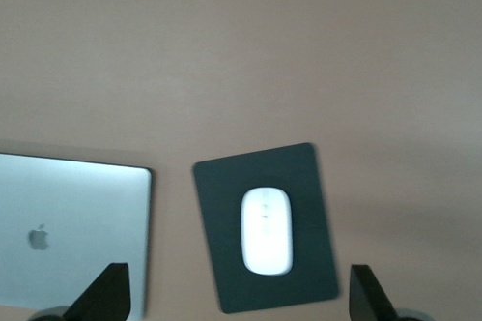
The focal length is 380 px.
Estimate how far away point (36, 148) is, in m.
0.508
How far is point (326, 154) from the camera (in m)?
0.479
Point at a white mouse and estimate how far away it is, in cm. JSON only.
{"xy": [265, 206], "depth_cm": 45.8}
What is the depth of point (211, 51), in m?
0.481
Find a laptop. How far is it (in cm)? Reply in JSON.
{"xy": [40, 224], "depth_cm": 50.4}
